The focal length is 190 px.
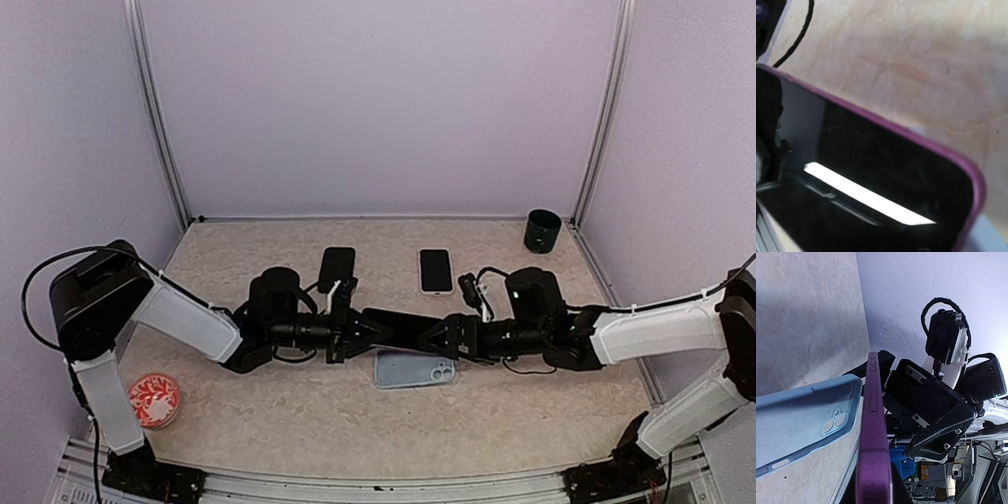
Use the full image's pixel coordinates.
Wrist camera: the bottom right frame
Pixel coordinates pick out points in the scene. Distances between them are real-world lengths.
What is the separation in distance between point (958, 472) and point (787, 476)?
2.916 ft

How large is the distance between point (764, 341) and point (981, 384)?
27.9 centimetres

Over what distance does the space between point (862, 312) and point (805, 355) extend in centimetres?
34.3

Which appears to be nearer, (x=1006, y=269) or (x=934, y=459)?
(x=934, y=459)

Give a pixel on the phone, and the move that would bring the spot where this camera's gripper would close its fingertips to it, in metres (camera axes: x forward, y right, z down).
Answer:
[875, 436], offset (-0.026, 0.001, -0.029)

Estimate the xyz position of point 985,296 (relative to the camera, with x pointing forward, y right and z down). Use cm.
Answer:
(54.2, 36.6, -28.3)

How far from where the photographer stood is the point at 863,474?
54 mm

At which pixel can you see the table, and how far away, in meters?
(773, 315), 0.176 meters

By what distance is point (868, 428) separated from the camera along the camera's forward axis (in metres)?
0.071

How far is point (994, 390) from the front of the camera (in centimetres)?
22.9

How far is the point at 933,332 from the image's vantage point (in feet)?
0.603

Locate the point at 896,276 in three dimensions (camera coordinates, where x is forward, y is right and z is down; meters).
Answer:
(0.570, 0.053, -0.345)

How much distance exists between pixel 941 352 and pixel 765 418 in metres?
0.168

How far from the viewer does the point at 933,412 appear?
20.6 centimetres

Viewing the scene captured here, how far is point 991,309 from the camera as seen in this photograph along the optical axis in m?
0.554

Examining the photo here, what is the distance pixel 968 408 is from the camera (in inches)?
6.72

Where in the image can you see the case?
[783,431]

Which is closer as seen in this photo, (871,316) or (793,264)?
(793,264)

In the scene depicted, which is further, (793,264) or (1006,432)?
(1006,432)

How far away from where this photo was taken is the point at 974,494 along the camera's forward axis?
414.2 cm
